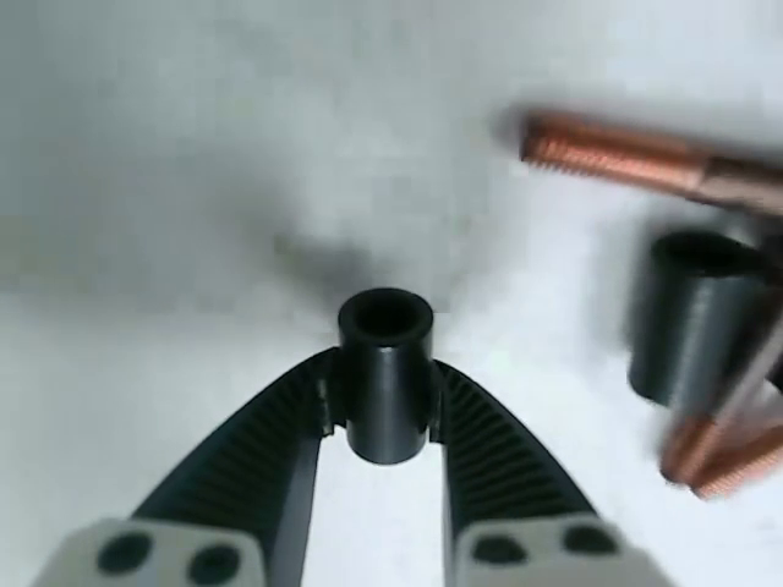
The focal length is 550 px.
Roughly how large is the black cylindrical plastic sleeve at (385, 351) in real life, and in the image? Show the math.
Actual size ≈ 4.1 cm
Opposite edges: (385, 289), (385, 464)
Size in the image = 464 − 289 = 175 px
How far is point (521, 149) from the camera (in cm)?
10.3
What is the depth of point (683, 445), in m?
0.138
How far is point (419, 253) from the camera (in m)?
0.121
